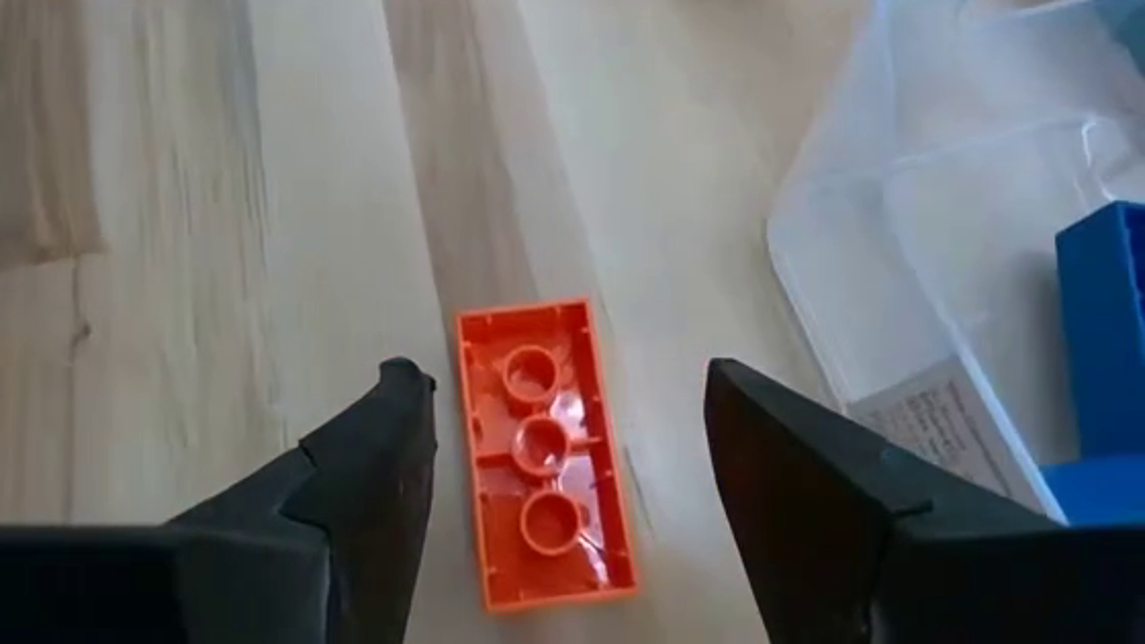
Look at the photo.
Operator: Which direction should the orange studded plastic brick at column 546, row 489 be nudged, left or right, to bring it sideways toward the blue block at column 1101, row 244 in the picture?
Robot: Right
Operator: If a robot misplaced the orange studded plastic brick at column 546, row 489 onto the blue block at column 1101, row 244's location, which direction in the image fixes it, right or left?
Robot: Left
